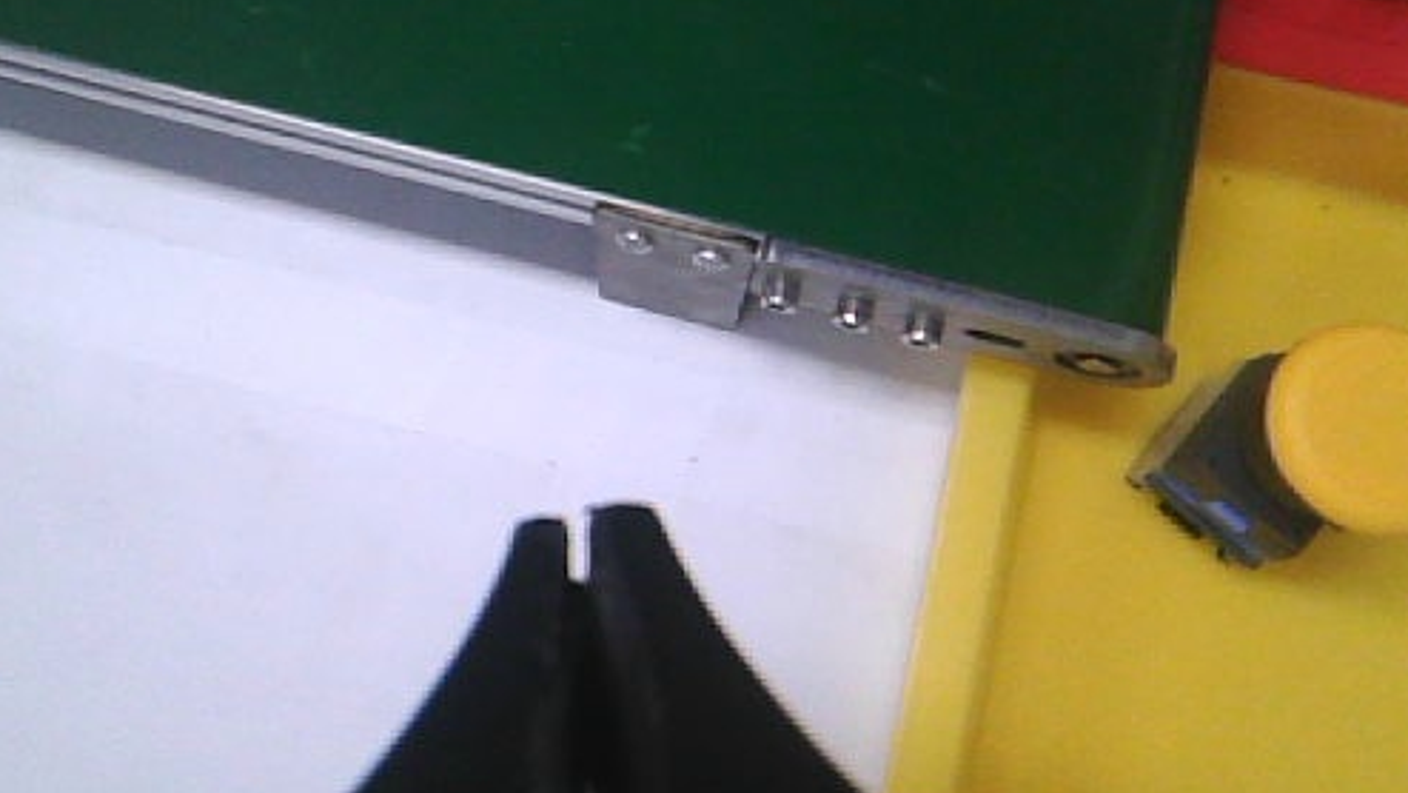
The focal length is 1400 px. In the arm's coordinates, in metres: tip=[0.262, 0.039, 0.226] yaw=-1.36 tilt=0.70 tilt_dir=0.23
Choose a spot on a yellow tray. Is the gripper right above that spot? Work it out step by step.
Yellow tray: at (1175, 751)
Going straight down, the gripper lands at: (624, 696)
Offset right in the picture ≈ 0.118 m
Offset up in the picture ≈ -0.012 m
Picture right, in the arm's axes = (cos(yaw), sin(yaw)) = (cos(-1.36), sin(-1.36)) = (0.209, -0.978)
Picture up, in the arm's axes = (-sin(yaw), cos(yaw)) = (0.978, 0.209)
Move = offset right × picture right + offset up × picture up = 0.118 × (0.209, -0.978) + (-0.012) × (0.978, 0.209) = (0.013, -0.118) m
Target = tip + move = (0.262, 0.039) + (0.013, -0.118) = (0.275, -0.079) m
Distance to move = √(0.013² + (-0.118)²) = 0.119 m
Lined up (within 0.02 m)? 0.119 ≥ 0.02, so no
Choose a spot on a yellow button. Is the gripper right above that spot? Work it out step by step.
Yellow button: at (1378, 423)
Going straight down, the gripper lands at: (624, 696)
Offset right in the picture ≈ 0.135 m
Offset up in the picture ≈ 0.043 m
Picture right, in the arm's axes = (cos(yaw), sin(yaw)) = (cos(-1.36), sin(-1.36)) = (0.209, -0.978)
Picture up, in the arm's axes = (-sin(yaw), cos(yaw)) = (0.978, 0.209)
Move = offset right × picture right + offset up × picture up = 0.135 × (0.209, -0.978) + 0.043 × (0.978, 0.209) = (0.070, -0.123) m
Target = tip + move = (0.262, 0.039) + (0.070, -0.123) = (0.332, -0.084) m
Distance to move = √(0.070² + (-0.123)²) = 0.142 m
Lined up (within 0.02 m)? 0.142 ≥ 0.02, so no
